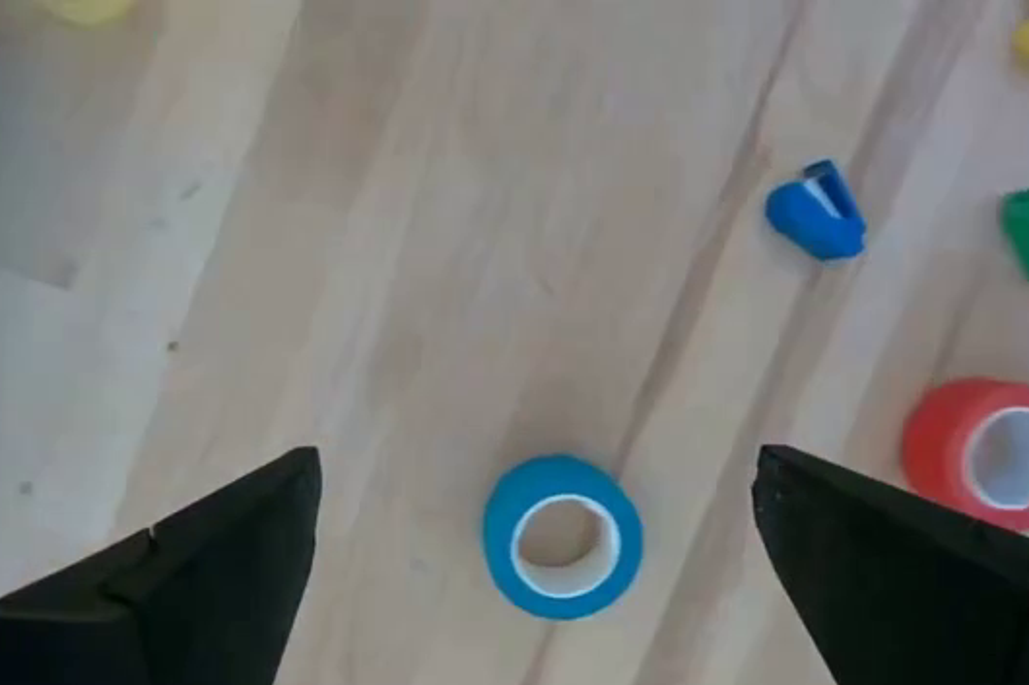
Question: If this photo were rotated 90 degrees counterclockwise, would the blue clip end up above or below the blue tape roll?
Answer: above

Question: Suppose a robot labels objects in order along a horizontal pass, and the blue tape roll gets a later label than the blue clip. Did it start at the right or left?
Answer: right

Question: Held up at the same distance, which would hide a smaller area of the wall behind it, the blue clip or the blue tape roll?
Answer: the blue clip

